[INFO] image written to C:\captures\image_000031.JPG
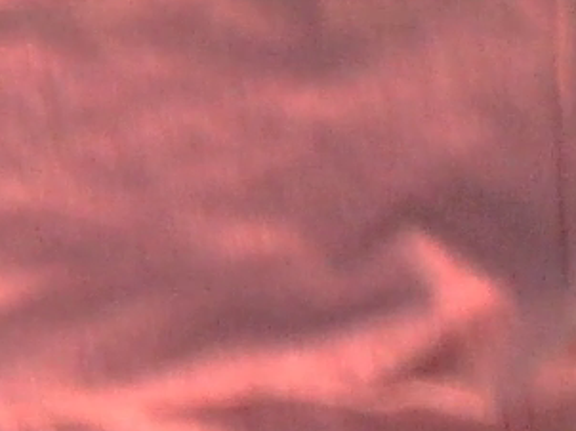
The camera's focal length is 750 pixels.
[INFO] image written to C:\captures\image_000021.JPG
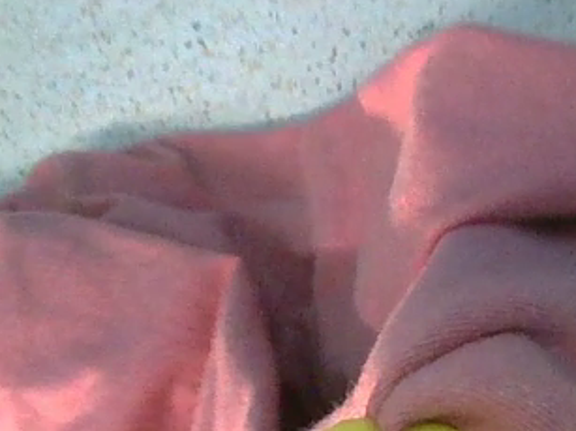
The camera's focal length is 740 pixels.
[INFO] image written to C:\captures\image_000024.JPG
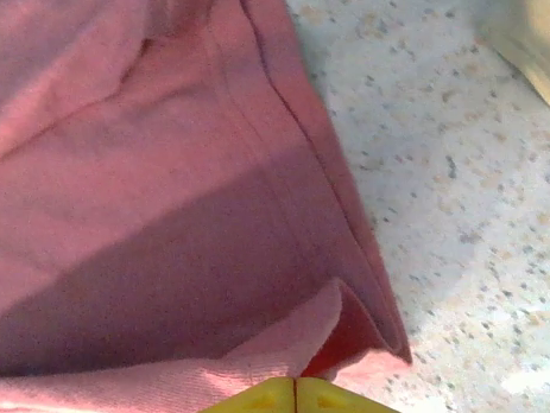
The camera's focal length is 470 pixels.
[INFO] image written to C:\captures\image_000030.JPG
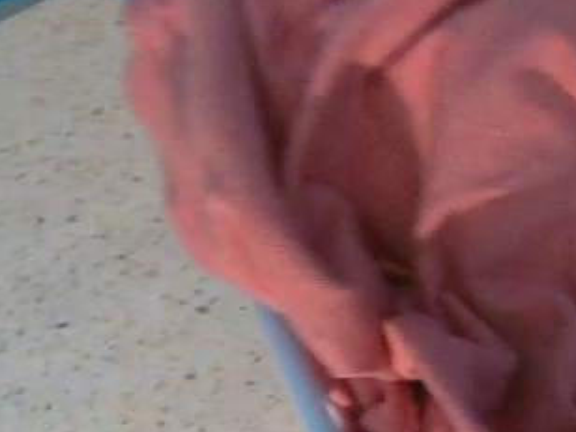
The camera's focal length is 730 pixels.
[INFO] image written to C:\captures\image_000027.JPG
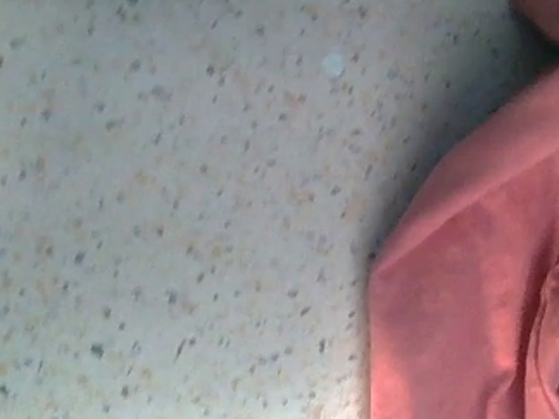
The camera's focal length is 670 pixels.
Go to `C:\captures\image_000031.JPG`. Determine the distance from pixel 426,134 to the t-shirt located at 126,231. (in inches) 3.3 inches
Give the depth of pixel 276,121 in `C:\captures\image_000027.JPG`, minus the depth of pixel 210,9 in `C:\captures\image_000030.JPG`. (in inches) 1.5 inches
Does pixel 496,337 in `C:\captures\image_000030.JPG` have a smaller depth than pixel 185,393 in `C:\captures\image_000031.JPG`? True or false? true
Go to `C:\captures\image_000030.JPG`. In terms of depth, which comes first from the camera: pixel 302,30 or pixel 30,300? pixel 302,30
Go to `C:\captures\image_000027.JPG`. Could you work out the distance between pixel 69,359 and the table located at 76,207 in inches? 1.8 inches
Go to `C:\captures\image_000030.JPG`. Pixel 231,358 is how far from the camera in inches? 11.0 inches
